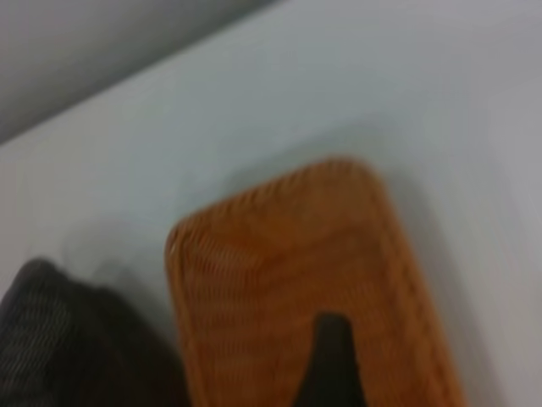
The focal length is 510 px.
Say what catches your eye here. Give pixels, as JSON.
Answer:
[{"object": "brown basket", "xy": [305, 289]}, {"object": "black basket", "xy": [60, 340]}]

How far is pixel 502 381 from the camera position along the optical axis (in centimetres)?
40.0
